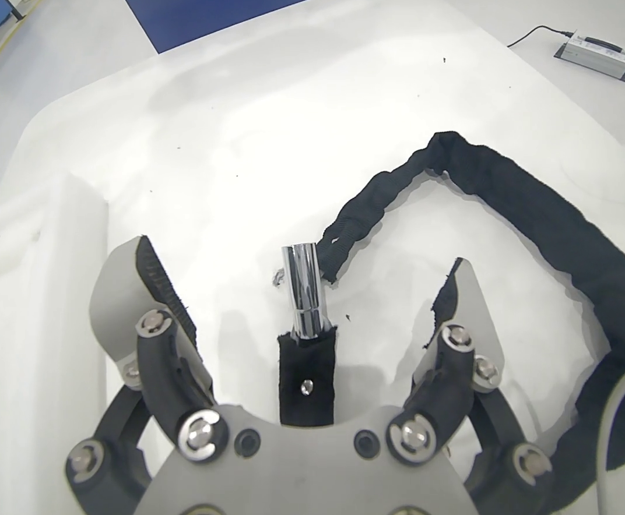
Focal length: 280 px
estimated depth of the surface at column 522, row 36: 1172 millimetres
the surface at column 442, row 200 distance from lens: 192 millimetres
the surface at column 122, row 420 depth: 77 millimetres
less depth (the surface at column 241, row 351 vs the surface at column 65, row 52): the surface at column 241, row 351
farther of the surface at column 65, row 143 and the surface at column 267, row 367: the surface at column 65, row 143
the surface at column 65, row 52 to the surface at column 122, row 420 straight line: 3353 millimetres
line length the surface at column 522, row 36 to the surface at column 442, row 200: 1643 millimetres
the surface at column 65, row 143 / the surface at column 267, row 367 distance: 393 millimetres
